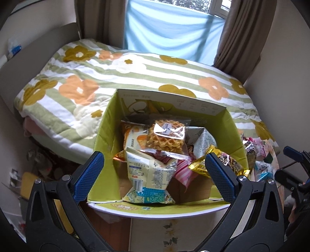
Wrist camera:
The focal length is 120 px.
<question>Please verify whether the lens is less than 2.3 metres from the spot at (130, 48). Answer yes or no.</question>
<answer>yes</answer>
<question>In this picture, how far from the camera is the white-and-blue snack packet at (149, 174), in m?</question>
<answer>I'd say 0.205 metres.</answer>
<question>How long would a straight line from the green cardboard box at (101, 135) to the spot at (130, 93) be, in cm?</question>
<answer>Around 13.1 centimetres.</answer>
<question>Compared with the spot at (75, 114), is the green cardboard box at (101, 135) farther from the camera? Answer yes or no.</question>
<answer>no</answer>
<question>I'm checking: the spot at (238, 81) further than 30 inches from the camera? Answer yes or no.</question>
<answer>yes</answer>
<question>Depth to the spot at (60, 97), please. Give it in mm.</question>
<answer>Its depth is about 499 millimetres.</answer>
